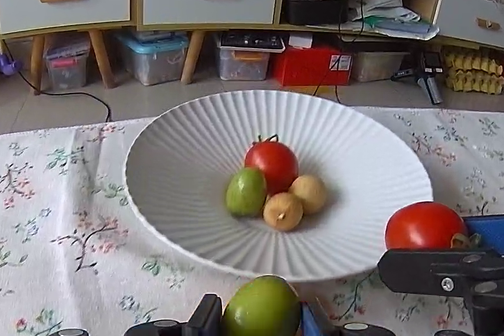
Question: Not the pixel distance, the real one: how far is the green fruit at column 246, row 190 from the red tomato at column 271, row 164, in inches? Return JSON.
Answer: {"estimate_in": 1.3}

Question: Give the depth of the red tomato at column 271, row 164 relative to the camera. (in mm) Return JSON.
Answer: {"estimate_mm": 304}

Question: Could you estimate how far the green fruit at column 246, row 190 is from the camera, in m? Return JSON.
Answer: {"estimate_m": 0.283}

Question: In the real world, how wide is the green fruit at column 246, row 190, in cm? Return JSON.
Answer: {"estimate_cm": 2.7}

